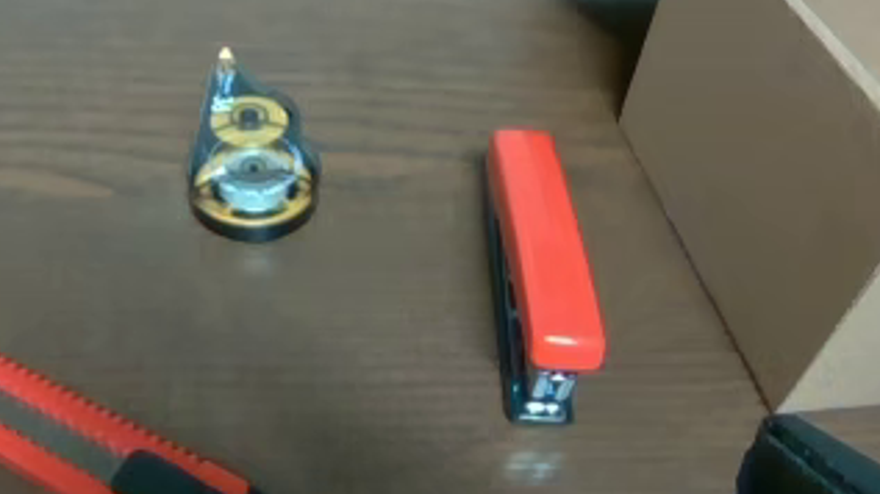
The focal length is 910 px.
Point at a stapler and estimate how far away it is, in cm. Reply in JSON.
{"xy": [548, 309], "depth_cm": 23.9}
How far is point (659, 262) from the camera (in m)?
0.31
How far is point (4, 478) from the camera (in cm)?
24.1
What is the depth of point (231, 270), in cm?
29.7
